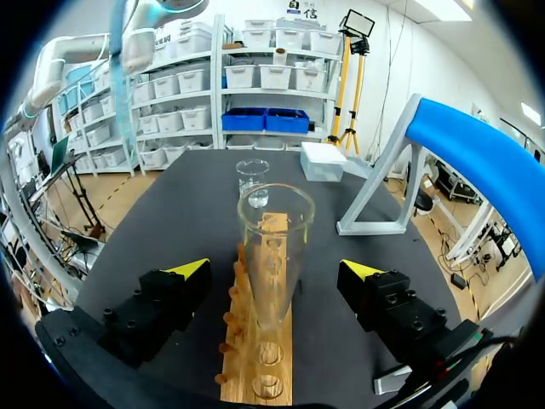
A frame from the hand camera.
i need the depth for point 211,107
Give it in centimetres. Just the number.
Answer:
152.9
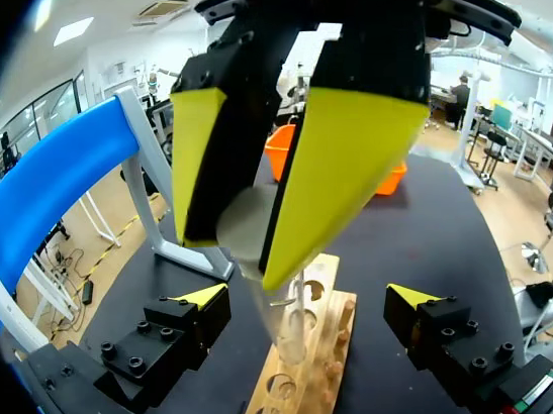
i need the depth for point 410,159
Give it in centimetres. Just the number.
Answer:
53.2
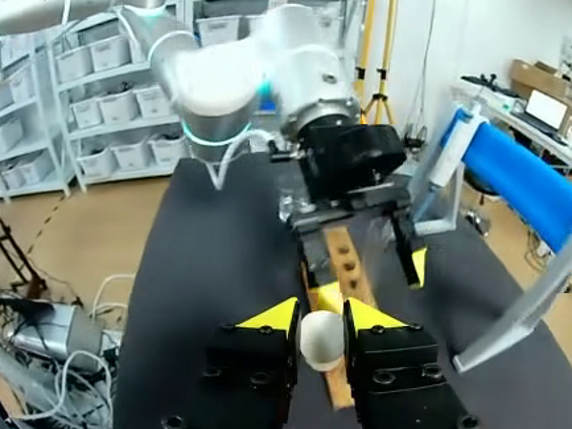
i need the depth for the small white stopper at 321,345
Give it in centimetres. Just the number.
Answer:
14.6
